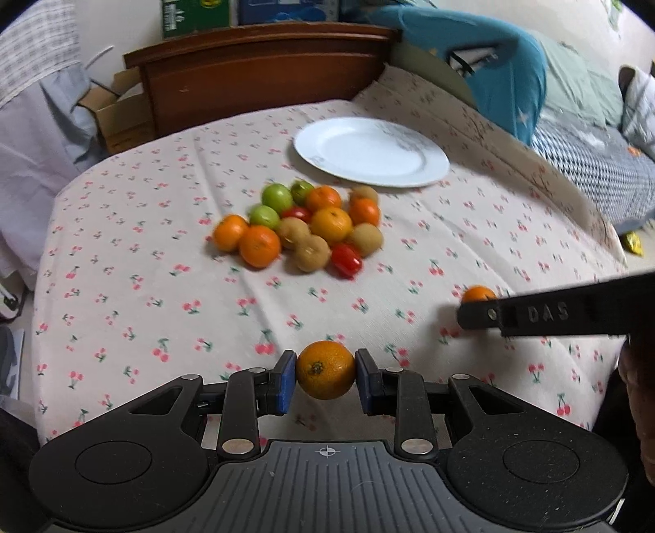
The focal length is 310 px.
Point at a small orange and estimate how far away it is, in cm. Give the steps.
Location: (326, 371)
Opposite edges: (325, 340), (325, 399)
Apparent size = 399 - 340 = 59 px
Physical size: about 2.8 cm
Distance = focal length * physical size / apparent size = 310 * 2.8 / 59 = 14.7 cm
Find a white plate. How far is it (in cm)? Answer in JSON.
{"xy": [364, 150], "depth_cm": 37.9}
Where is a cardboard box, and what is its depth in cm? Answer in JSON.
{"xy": [123, 121], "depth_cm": 47.9}
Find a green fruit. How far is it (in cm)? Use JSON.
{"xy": [276, 195], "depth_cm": 26.7}
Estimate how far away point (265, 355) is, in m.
0.19
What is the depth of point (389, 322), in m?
0.21
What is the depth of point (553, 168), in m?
0.30
